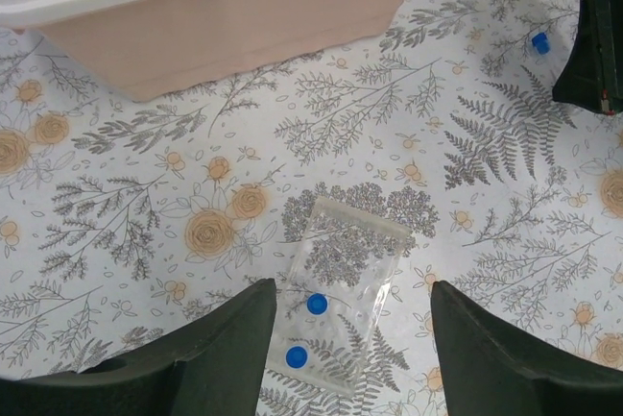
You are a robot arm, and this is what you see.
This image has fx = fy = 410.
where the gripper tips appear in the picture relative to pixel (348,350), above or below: above
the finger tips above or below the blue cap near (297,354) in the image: above
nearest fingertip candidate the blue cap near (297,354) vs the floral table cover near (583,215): blue cap
